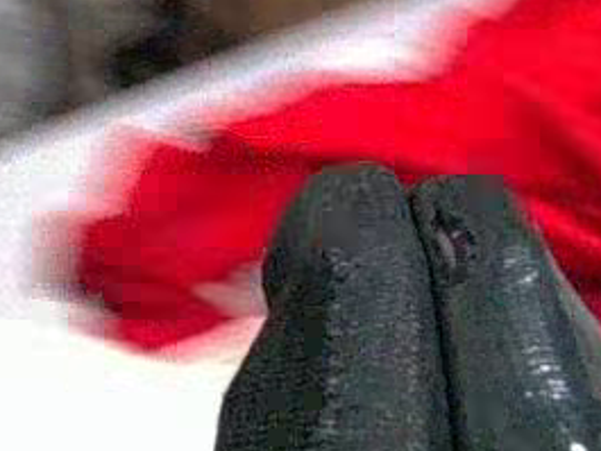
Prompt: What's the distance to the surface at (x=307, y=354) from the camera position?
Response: 2.6 in

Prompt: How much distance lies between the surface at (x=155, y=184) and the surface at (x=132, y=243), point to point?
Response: 1.0 in

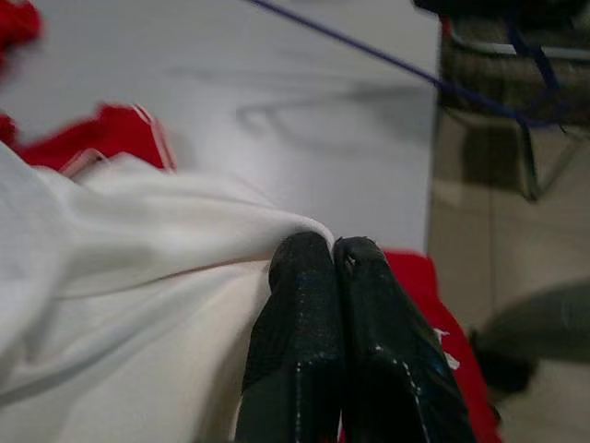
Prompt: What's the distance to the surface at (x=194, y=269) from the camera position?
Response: 4.3 in

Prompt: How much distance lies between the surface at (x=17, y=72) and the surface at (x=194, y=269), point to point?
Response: 16.7 in

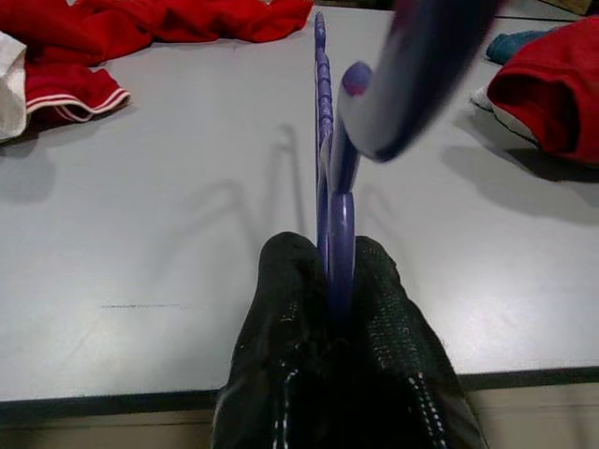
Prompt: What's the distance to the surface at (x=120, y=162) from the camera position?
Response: 10.3 in

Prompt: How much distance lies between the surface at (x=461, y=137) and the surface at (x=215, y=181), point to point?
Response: 8.8 in

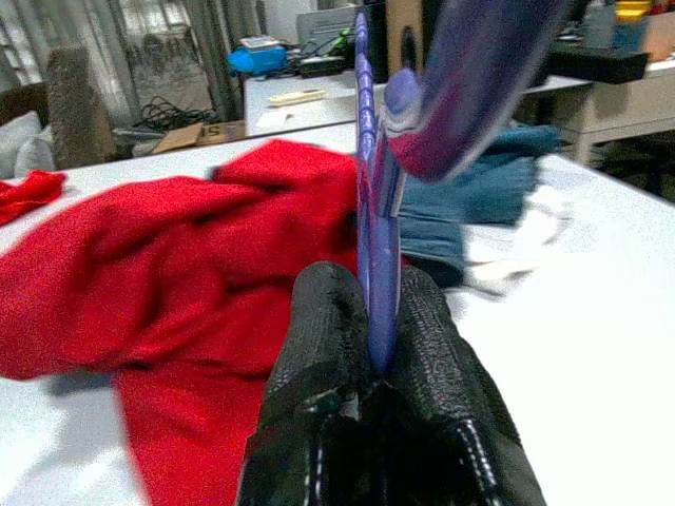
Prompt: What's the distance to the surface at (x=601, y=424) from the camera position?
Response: 8.7 in

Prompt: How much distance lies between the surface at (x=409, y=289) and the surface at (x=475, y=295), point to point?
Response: 10.2 in

